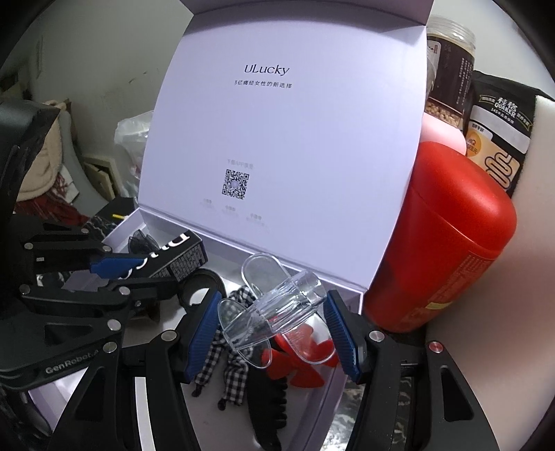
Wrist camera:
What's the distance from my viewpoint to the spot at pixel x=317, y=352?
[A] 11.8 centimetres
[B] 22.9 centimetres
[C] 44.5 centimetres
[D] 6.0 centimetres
A
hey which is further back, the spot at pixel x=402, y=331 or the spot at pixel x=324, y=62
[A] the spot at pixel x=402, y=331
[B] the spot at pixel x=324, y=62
A
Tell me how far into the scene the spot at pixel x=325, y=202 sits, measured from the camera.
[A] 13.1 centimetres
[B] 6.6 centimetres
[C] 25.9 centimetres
A
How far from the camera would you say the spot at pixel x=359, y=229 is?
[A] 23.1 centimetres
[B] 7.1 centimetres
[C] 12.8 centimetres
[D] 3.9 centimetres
C
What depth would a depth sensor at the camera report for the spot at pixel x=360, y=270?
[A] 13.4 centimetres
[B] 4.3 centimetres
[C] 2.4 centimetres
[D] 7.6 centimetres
A
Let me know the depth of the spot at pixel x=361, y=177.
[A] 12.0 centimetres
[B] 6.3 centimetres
A
